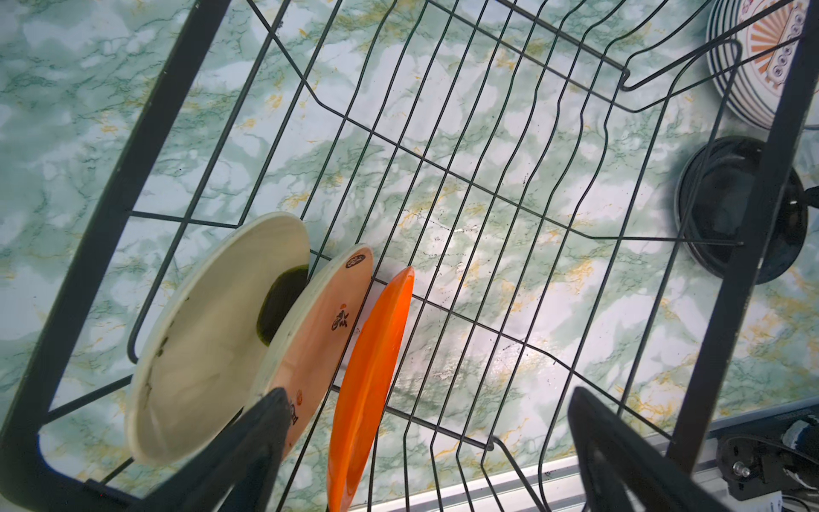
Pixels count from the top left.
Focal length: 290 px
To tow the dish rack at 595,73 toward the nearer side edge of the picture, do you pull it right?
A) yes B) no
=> A)
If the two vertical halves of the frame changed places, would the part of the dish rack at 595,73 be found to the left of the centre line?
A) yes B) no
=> A)
